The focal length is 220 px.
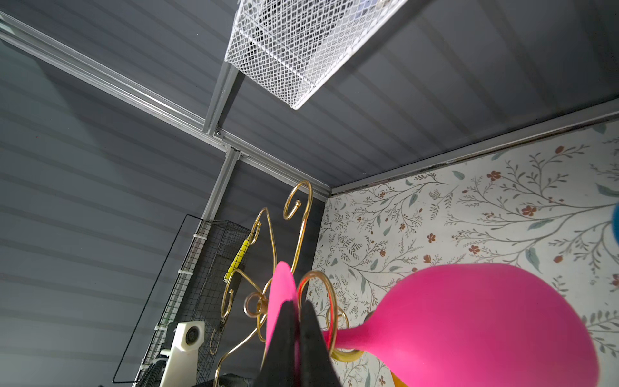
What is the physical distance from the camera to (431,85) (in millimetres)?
363

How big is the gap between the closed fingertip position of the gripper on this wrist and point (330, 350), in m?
0.038

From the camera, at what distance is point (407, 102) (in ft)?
1.326

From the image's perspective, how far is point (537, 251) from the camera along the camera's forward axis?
0.299 m

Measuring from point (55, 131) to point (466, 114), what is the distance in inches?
34.69

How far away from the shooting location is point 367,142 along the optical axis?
541mm

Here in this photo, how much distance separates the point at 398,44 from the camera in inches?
12.61

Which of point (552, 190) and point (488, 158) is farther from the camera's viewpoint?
point (488, 158)

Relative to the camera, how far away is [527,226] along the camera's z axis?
31.7cm

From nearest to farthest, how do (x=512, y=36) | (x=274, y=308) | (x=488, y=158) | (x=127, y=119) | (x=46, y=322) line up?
1. (x=274, y=308)
2. (x=512, y=36)
3. (x=488, y=158)
4. (x=46, y=322)
5. (x=127, y=119)

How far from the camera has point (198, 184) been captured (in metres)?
0.639

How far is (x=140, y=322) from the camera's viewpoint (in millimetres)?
522

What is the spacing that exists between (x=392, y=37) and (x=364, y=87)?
0.093 metres

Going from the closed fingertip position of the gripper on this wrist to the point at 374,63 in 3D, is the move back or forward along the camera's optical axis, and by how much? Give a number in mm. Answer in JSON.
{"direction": "forward", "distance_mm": 261}

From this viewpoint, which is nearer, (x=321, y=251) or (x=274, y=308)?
(x=274, y=308)

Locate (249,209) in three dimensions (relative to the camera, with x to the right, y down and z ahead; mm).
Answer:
(-164, 60, 708)

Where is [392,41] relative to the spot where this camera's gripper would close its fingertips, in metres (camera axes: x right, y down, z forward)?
(0.135, -0.254, 0.223)

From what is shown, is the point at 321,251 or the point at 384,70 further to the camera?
the point at 321,251

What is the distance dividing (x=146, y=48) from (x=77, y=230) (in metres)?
0.411

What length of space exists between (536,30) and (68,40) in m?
0.861

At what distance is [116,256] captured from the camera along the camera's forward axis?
521mm

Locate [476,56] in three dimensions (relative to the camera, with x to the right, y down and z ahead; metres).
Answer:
(0.249, -0.176, 0.305)

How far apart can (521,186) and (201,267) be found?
699mm

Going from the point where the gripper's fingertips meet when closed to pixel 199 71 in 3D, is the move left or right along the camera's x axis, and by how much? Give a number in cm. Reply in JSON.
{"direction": "left", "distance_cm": 22.2}

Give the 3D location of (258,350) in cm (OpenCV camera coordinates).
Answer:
(-12.5, 44.7, 64.8)

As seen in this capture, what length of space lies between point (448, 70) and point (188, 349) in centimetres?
53.3

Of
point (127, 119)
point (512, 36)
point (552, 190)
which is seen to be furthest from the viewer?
point (127, 119)
